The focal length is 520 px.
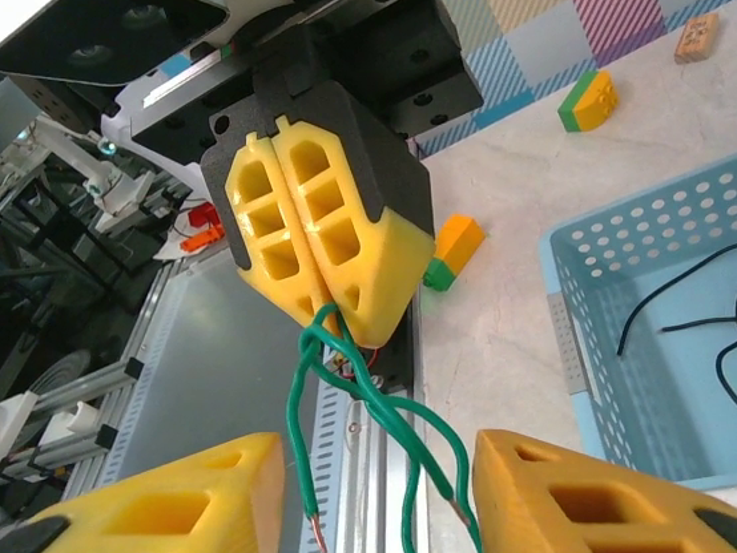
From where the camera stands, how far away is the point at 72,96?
0.40 metres

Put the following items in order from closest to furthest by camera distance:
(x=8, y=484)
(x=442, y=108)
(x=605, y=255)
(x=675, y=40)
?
(x=442, y=108) → (x=605, y=255) → (x=675, y=40) → (x=8, y=484)

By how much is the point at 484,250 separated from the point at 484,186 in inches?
4.03

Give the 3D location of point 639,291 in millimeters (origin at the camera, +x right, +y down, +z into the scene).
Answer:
(218, 12, 419)

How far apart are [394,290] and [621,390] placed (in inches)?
11.72

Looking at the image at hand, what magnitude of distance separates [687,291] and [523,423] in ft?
0.53

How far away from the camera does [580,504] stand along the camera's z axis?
0.07m

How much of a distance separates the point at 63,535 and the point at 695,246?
448 millimetres

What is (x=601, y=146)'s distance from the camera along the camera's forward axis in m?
0.55

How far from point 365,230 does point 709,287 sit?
35.9 centimetres

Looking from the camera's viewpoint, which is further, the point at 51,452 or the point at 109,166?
the point at 109,166

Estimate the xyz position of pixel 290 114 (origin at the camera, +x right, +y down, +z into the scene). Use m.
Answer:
(-0.022, -0.045, 0.144)

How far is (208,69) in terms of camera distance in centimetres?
16.0

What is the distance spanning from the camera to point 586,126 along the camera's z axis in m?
0.57

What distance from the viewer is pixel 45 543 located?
2.37 inches

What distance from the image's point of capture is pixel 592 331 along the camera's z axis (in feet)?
1.30

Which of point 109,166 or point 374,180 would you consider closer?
point 374,180

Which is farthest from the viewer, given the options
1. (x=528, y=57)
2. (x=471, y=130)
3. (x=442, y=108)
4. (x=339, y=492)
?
(x=471, y=130)

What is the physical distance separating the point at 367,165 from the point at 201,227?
937mm

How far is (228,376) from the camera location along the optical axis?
0.69 m

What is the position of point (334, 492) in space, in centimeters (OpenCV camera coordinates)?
(-3.1, 19.7, 48.1)

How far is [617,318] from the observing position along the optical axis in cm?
41.7

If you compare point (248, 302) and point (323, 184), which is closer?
point (323, 184)
